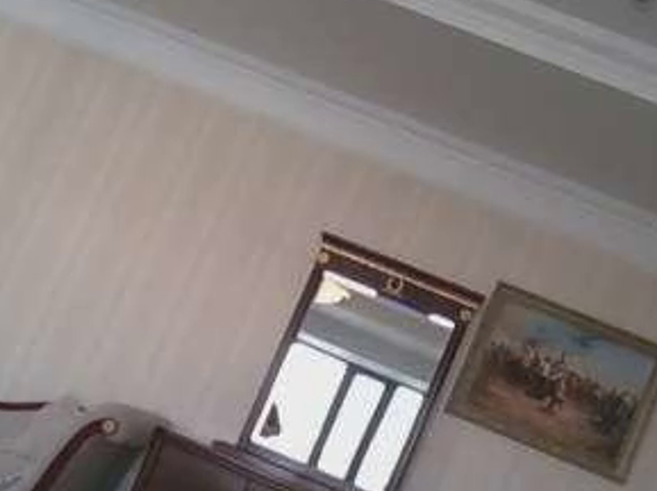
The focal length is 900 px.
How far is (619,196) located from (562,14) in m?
1.075

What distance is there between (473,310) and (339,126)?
1010mm

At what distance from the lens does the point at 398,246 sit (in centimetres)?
390.8

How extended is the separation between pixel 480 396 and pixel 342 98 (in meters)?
1.425

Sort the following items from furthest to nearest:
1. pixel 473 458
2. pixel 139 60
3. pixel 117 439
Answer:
1. pixel 139 60
2. pixel 473 458
3. pixel 117 439

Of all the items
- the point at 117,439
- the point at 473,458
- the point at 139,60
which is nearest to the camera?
the point at 117,439

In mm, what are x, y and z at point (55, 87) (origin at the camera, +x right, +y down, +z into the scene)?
(-1221, -694, 4173)

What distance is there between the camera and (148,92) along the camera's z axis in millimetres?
4144

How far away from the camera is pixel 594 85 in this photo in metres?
3.035

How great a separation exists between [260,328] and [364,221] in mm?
648

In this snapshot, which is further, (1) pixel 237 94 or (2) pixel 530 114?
(1) pixel 237 94

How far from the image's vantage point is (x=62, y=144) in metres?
4.107

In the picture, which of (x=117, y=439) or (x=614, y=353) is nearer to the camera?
(x=117, y=439)

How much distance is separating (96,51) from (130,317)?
1.227 metres

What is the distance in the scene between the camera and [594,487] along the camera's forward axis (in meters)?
3.600

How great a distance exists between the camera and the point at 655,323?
3.754 meters

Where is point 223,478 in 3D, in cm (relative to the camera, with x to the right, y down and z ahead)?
(-38.8, 86.3, 324.8)

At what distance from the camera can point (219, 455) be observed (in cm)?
326.8

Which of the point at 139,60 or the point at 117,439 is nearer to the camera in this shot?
the point at 117,439

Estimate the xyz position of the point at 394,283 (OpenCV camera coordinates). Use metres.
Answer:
(0.280, 0.165, 3.818)

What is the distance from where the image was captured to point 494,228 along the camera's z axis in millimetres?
3900

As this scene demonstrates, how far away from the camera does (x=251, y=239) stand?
395.3 cm

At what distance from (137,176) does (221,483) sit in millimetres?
1493
